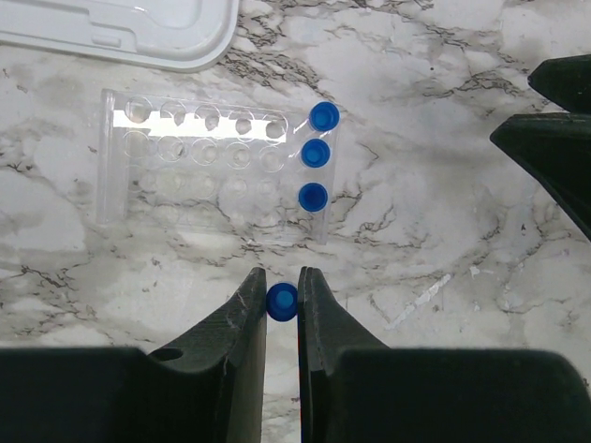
1. From the camera, how far is the spot at column 81, row 125?
About 25.7 cm
2. From the camera, how far is the spot at column 275, row 141?
About 26.5 cm
3. From the camera, how far is the spot at column 170, row 175?
About 26.4 cm
4. From the camera, how far is the spot at column 208, row 281?
About 27.4 cm
